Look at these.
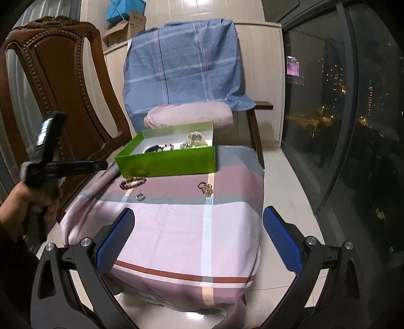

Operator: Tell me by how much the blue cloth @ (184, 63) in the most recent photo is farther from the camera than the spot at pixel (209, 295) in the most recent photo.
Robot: 83.8 cm
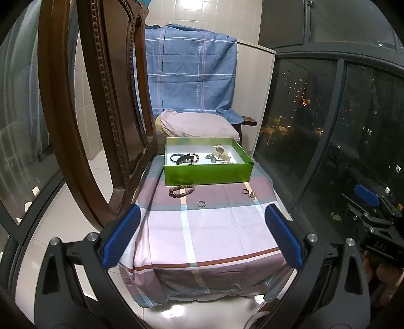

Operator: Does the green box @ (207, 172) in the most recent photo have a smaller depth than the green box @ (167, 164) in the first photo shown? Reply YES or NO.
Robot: NO
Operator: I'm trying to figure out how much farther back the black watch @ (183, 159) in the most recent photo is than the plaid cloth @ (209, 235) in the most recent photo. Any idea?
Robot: 23.7 cm
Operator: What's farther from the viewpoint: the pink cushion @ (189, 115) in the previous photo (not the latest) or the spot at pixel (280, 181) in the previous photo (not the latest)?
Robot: The spot at pixel (280, 181) in the previous photo (not the latest)
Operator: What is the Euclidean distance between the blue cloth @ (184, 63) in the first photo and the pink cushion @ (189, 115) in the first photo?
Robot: 68.4 cm
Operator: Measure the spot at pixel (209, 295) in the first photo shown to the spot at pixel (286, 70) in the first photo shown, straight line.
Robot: 137.7 cm
